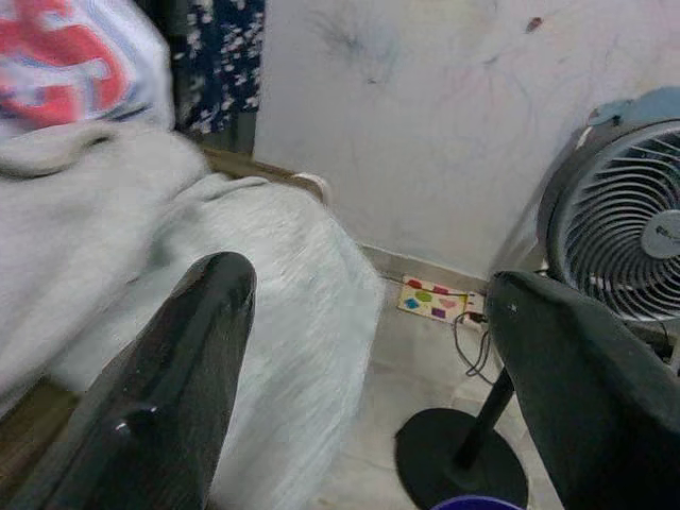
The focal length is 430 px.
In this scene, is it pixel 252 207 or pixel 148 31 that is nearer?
pixel 252 207

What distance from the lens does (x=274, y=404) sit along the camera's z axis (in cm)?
19.7

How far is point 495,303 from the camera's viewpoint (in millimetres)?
102

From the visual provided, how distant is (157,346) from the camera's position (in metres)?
0.064

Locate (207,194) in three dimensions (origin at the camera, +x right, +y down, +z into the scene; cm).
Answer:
(-7.6, -3.4, 24.1)

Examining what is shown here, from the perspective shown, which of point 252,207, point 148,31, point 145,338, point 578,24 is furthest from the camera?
point 578,24

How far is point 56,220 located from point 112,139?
0.075 meters

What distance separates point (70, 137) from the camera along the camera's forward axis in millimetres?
187

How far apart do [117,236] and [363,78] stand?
117.3cm

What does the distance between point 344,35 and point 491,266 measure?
2.709 ft

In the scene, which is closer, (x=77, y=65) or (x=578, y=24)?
(x=77, y=65)

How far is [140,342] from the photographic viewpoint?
65mm

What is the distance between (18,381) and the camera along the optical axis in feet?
0.383

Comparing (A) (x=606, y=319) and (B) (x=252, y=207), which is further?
(B) (x=252, y=207)

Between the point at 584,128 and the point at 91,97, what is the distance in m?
1.258

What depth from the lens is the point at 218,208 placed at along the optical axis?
22.0 cm

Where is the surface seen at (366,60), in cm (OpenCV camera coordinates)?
(6.0, -54.2, 119.3)

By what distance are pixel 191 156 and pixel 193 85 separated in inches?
23.97

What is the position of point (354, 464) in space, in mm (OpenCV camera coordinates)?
(20, 430, 882)

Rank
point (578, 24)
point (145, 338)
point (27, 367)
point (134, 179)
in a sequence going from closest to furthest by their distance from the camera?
point (145, 338), point (27, 367), point (134, 179), point (578, 24)

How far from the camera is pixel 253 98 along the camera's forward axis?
3.421ft

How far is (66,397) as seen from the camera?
5.82 inches

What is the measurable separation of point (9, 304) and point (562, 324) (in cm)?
13.0
